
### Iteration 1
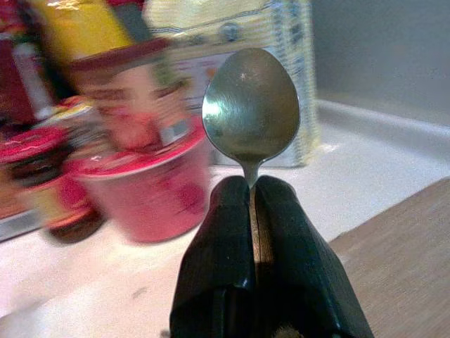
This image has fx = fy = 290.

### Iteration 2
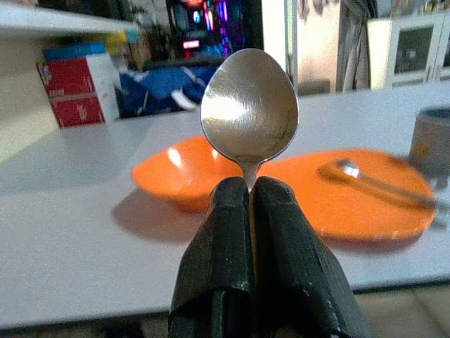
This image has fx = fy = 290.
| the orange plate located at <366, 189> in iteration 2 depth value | 38.5 cm |
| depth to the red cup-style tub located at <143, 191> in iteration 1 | 23.2 cm |
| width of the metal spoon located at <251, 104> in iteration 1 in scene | 4.5 cm |
